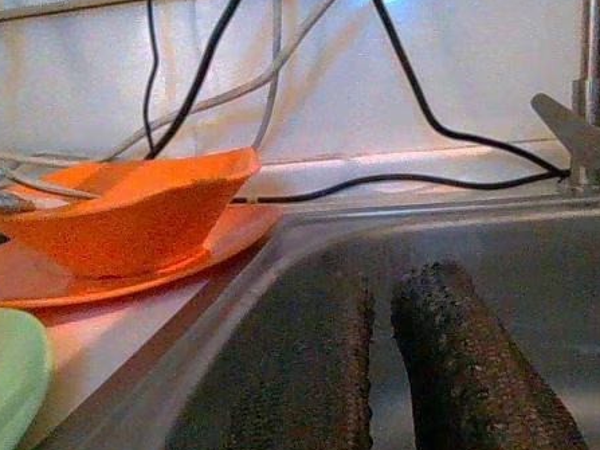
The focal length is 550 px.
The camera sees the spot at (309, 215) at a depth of 45 centimetres.
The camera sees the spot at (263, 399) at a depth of 7 centimetres.
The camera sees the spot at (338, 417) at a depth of 6 centimetres.
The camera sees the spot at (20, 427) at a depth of 18 centimetres.
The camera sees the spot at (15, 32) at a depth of 54 centimetres.
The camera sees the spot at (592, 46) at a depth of 39 centimetres.
